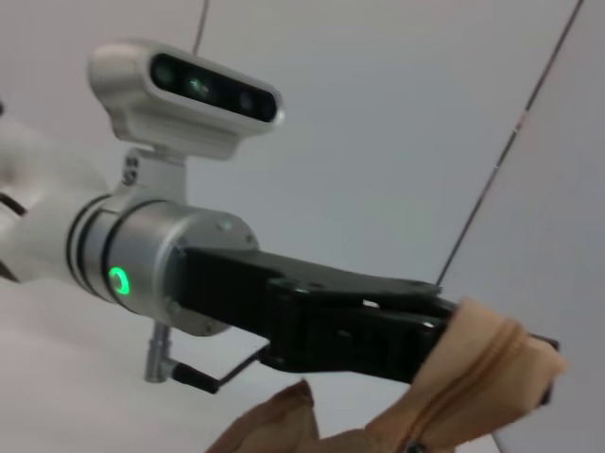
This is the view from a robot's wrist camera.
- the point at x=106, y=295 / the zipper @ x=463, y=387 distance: 18 cm
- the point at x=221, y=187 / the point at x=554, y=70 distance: 43 cm
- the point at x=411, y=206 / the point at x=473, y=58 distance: 20 cm
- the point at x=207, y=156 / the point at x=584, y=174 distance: 47 cm
